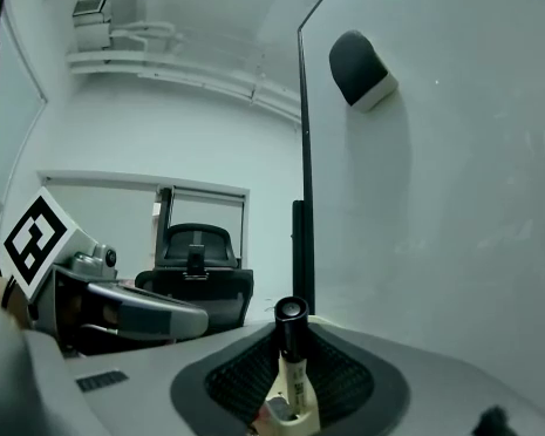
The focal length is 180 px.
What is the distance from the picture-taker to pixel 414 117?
0.11 m

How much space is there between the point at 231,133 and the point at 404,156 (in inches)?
80.89

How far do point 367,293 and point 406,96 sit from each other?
0.19 m

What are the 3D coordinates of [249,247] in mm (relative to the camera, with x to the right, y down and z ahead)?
(-239, 299, 1767)

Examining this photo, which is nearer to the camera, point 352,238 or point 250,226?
point 352,238

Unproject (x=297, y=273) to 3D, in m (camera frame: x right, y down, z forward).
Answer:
(0.035, 0.080, 0.244)

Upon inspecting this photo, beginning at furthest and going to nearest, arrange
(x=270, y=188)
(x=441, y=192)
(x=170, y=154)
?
1. (x=270, y=188)
2. (x=170, y=154)
3. (x=441, y=192)

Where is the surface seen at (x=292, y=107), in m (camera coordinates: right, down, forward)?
(0.213, -1.345, 1.980)

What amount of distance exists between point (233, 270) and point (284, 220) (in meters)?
1.25

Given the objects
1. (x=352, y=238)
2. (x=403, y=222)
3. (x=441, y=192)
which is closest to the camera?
(x=441, y=192)

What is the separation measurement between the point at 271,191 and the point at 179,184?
943 millimetres

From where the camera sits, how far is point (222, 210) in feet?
6.06

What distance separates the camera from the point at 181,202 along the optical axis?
1.70 m

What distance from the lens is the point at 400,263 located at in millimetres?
116

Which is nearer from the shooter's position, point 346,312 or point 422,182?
point 422,182

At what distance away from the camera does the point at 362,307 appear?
14.2 cm

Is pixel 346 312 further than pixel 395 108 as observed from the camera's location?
Yes

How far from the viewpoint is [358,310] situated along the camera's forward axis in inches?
5.77

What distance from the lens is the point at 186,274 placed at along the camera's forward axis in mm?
659

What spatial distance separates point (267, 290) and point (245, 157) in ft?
4.72

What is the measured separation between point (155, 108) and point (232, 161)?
40.25 inches

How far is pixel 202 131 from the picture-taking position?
1.75 m

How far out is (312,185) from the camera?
0.823ft
